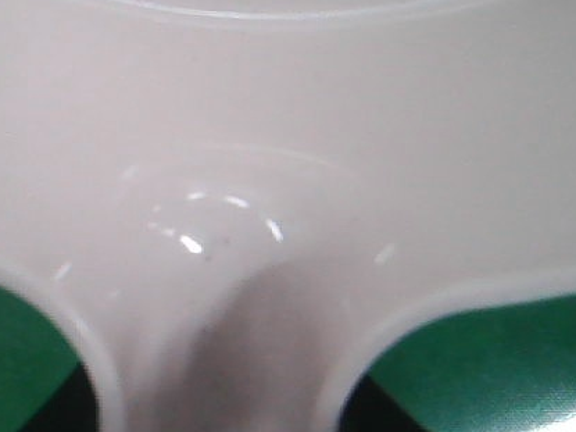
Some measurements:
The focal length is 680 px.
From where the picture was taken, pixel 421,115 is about 0.118 m away.
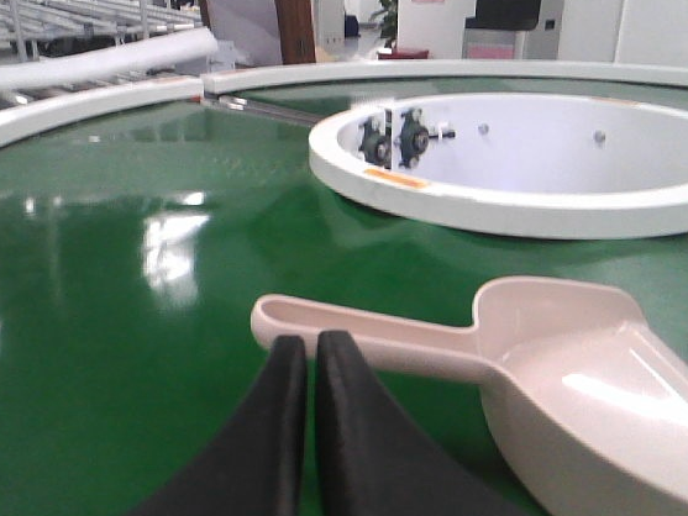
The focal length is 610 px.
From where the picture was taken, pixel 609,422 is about 0.373 m away.
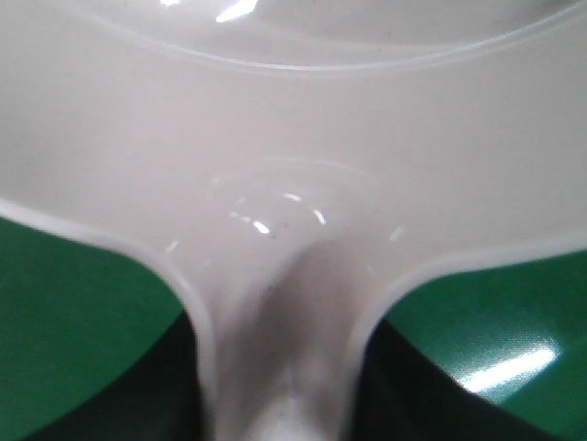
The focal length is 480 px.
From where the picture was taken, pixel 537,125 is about 0.110 m away.
